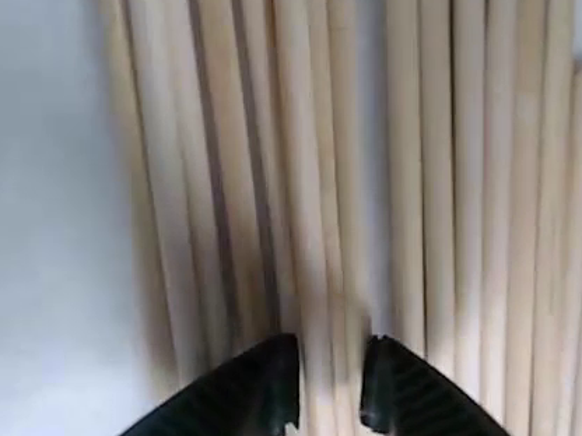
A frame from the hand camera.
Where along the depth axis is the spot at pixel x=567, y=309, counting from the camera, in m?
Answer: 0.135 m.
Looking at this photo, what's the depth of the spot at pixel x=49, y=123, in m?
Answer: 0.110 m.
Say whether the spot at pixel x=230, y=384 sits closer to the lens than the spot at pixel x=532, y=333 does.
Answer: Yes.
